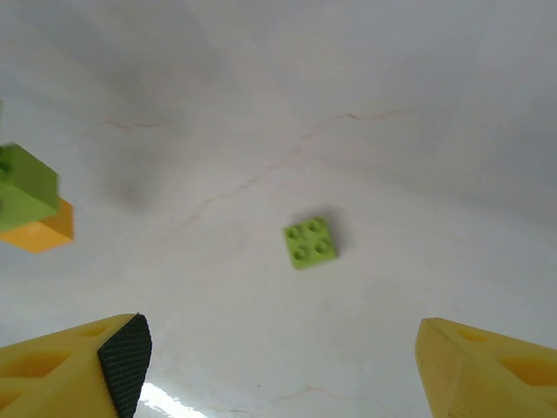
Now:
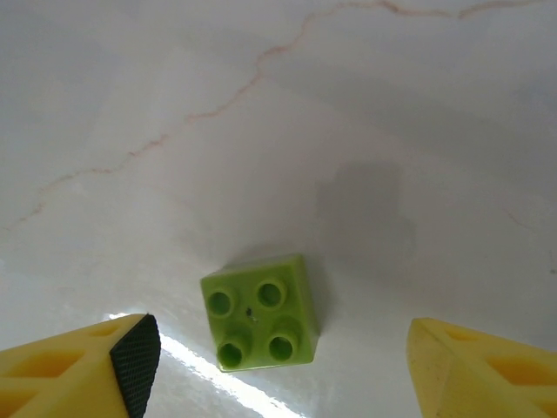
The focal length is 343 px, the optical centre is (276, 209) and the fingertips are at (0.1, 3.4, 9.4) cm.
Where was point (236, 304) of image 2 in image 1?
[299, 233]
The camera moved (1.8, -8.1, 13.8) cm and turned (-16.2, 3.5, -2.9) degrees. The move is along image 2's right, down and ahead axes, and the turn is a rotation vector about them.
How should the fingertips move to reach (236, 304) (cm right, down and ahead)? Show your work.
Same point in image 1: (299, 233)
Lens distortion: small
With the camera's turn undone = (299, 233) rotated by (16.2, -3.5, 2.9) degrees = (279, 136)
Disparity in y = 136 - 304 = -168 px
Pixels from centre = 136 - 209 = -73 px
Depth = (focal length × move down - pixels from centre × move ahead) / disparity = (343 × (-8.1) - (-73) × 13.8) / (-168) = (-2778.3 - (-1007.4)) / (-168) = -1770.9 / (-168) = 10.5 cm
Right of the camera = (x - centre x) × depth / focal length = (236 - 276) × 10.5 / 343 = -1.2 cm
Down from the camera = (y - centre y) × depth / focal length = (304 - 209) × 10.5 / 343 = 2.9 cm
From the fingertips = (right, down, depth) - fingertips = (-1.2, 2.9, 10.5) - (0.1, 3.4, 9.4) = (-1.3, -0.5, 1.1) cm
Would closing now pinch that exact spot? maybe
